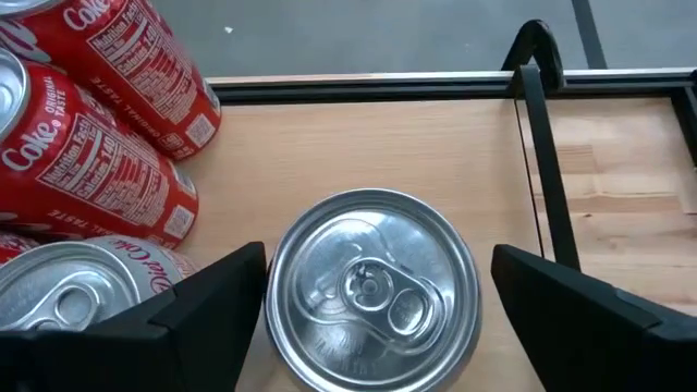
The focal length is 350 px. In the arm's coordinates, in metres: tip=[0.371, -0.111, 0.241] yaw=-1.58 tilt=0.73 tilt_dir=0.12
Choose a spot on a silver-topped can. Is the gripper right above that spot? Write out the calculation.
Silver-topped can: pixel (370, 288)
Going straight down, the gripper lands at: (389, 257)
Gap right in the picture: about -0.005 m
Gap up in the picture: about -0.011 m
Picture right, in the arm's axes = (cos(yaw), sin(yaw)) = (cos(-1.58), sin(-1.58)) = (-0.009, -1.000)
Picture up, in the arm's axes = (-sin(yaw), cos(yaw)) = (1.000, -0.009)
Move = gap right * picture right + gap up * picture up = -0.005 * (-0.009, -1.000) + (-0.011) * (1.000, -0.009) = (-0.011, 0.005) m
Goal = tip + move = (0.371, -0.111) + (-0.011, 0.005) = (0.360, -0.106) m
Length of the move = sqrt((-0.011)^2 + 0.005^2) = 0.012 m
Lined up (within 0.02 m)? 0.012 < 0.02, so yes
